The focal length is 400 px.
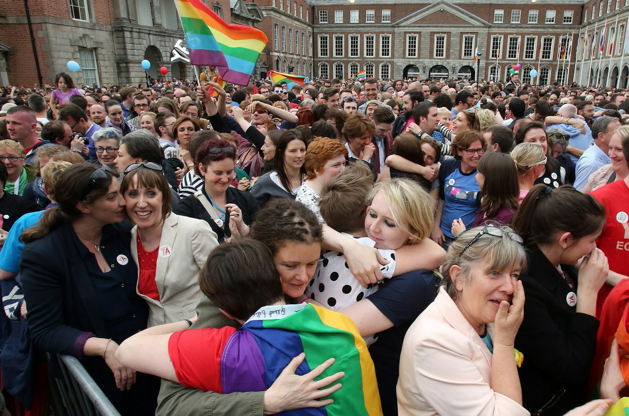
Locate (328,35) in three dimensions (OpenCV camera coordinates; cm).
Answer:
(204, -2583, 5941)

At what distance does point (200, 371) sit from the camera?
137cm

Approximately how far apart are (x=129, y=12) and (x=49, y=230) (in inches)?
1027

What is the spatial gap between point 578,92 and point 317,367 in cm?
1814

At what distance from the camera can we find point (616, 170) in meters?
3.49

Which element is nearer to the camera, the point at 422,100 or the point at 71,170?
the point at 71,170

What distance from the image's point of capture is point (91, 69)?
2212cm

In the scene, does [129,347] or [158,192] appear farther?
[158,192]

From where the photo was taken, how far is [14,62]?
20047mm

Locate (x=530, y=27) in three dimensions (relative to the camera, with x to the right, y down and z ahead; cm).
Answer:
(2949, -2463, 5406)

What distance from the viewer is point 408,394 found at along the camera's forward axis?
5.52ft

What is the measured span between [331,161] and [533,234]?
65.5 inches

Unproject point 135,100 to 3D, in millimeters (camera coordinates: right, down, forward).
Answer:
(-3453, -2080, 7664)

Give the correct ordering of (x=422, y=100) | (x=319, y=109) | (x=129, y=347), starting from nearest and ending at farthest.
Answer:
(x=129, y=347) < (x=319, y=109) < (x=422, y=100)

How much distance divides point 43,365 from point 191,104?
4.47 metres

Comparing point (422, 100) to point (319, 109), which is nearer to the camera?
point (319, 109)

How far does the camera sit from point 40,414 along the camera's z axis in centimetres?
278

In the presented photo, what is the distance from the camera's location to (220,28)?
5797mm

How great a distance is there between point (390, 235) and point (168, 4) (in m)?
31.7

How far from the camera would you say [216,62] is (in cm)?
582

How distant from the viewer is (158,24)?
25844 millimetres

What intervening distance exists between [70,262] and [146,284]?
0.44 m

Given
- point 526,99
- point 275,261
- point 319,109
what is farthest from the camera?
point 526,99
